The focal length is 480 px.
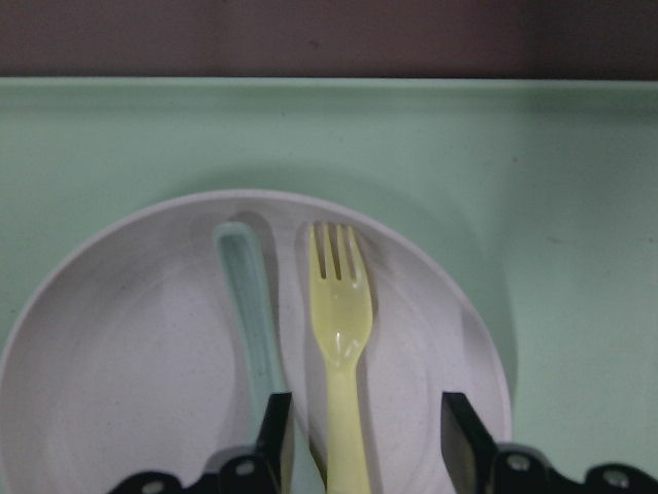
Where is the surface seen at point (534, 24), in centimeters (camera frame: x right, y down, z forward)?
(8.0, -8.7, 18.4)

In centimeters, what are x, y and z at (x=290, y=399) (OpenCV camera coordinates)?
(-1.4, 5.7, 17.7)

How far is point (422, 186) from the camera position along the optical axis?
0.635ft

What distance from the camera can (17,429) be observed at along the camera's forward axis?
190 millimetres

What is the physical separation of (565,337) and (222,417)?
15.3cm

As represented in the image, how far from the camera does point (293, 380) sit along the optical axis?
0.675ft

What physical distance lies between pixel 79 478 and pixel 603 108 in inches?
10.58

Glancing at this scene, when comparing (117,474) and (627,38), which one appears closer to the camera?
(627,38)

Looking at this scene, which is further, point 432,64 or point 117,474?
point 117,474

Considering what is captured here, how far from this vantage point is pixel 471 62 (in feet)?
0.61

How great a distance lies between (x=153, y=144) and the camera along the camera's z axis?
7.43 inches

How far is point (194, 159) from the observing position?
7.48 inches

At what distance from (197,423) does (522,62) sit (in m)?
0.20

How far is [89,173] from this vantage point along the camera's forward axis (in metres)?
0.19

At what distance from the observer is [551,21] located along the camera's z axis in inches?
7.23

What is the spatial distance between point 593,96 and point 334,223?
115 millimetres

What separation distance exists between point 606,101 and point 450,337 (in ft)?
0.38

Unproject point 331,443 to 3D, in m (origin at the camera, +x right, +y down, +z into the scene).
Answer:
(0.001, 0.085, 0.206)

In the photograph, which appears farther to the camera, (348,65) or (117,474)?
(117,474)

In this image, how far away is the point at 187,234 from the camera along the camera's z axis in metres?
0.19

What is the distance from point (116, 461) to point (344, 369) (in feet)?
0.36
